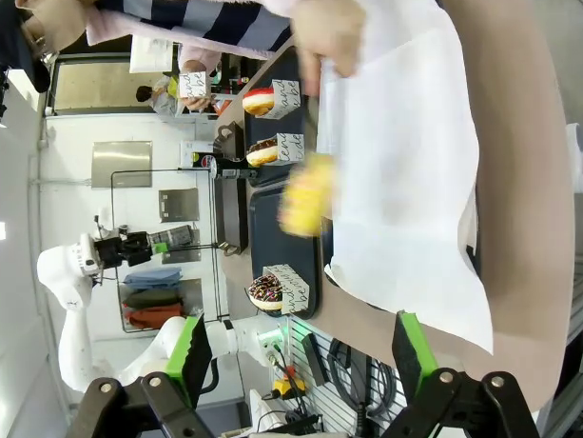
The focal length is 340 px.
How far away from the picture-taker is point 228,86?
2.969m

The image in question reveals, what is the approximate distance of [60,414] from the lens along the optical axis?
3084 millimetres

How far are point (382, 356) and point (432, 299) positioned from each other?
158 millimetres

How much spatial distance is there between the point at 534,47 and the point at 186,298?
4406 millimetres

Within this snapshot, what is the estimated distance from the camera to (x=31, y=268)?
3.131 meters

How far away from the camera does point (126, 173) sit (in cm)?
386.0

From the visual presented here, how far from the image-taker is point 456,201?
31.9 centimetres

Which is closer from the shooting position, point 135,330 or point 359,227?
point 359,227

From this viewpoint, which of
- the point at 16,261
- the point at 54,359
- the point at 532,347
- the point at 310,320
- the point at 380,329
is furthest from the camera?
the point at 54,359

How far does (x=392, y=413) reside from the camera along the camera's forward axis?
0.644 m

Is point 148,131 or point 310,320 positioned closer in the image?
point 310,320

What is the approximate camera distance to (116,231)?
2.499 ft

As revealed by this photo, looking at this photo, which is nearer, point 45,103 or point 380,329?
point 380,329

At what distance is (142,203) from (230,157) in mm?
3321

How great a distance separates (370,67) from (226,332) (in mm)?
924

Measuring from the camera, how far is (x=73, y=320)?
79.2cm

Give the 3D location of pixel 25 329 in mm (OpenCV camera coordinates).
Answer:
(-2877, 1187, 2782)

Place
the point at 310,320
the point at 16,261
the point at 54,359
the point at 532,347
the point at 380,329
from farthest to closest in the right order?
the point at 54,359 → the point at 16,261 → the point at 310,320 → the point at 380,329 → the point at 532,347

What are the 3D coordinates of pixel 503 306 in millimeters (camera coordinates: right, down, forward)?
(208, 85, 286)

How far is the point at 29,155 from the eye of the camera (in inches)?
123.26

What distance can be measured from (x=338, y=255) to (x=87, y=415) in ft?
1.509

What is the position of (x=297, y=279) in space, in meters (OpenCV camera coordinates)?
(0.011, 0.119, 0.671)

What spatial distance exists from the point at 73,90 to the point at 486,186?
4.561m
